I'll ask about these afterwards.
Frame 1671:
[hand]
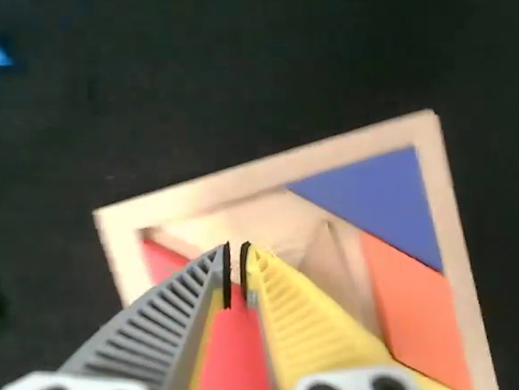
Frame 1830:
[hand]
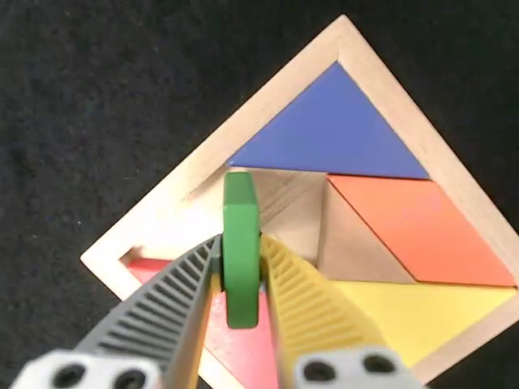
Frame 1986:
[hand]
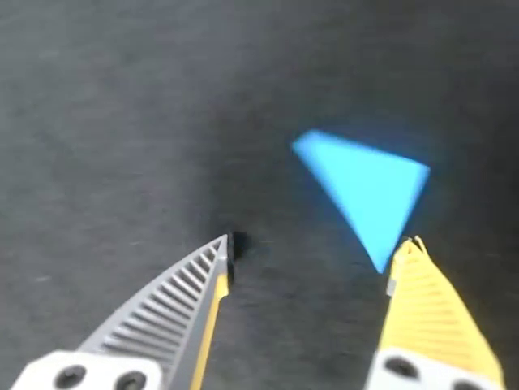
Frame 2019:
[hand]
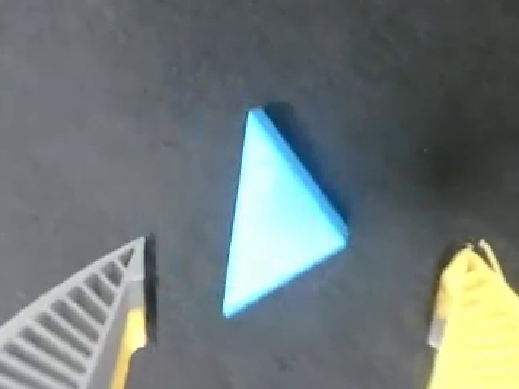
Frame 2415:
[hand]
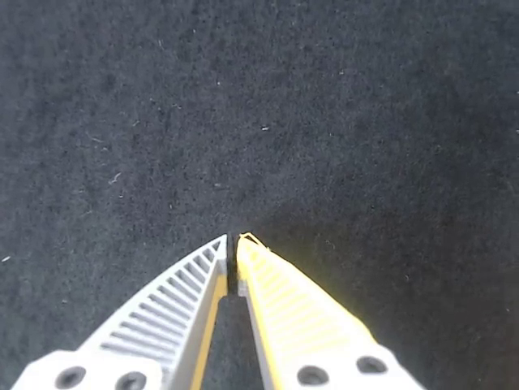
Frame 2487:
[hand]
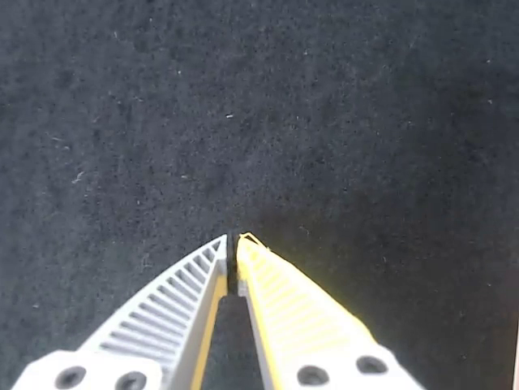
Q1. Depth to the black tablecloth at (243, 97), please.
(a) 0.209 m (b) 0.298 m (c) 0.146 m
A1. (c) 0.146 m

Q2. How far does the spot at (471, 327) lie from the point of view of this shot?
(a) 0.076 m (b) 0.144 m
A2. (b) 0.144 m

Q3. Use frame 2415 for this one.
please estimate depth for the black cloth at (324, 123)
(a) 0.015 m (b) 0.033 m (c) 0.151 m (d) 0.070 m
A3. (c) 0.151 m

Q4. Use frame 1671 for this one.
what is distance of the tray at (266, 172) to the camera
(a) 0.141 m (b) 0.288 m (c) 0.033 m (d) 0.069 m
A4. (a) 0.141 m

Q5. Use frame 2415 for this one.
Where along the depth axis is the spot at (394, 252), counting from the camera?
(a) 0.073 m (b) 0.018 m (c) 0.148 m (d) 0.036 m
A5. (c) 0.148 m

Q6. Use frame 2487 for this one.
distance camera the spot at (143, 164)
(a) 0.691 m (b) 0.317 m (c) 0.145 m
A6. (c) 0.145 m

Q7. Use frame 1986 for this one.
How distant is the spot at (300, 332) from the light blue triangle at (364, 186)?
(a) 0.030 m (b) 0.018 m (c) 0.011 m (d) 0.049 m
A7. (d) 0.049 m

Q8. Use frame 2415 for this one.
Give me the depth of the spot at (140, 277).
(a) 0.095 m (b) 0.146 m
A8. (b) 0.146 m

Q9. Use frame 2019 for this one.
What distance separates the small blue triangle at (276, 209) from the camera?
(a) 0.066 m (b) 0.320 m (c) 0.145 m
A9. (c) 0.145 m

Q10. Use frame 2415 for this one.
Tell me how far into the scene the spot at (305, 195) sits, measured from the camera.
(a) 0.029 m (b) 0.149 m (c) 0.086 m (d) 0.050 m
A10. (b) 0.149 m

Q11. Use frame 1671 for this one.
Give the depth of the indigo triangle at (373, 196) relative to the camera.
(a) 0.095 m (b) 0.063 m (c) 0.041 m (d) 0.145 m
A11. (d) 0.145 m

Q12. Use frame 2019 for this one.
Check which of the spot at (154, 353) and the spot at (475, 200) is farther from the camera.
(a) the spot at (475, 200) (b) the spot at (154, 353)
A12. (b) the spot at (154, 353)

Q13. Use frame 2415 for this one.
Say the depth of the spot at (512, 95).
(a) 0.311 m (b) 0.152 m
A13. (b) 0.152 m

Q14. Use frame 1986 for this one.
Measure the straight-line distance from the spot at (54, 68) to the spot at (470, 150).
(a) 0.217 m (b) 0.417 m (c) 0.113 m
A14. (c) 0.113 m

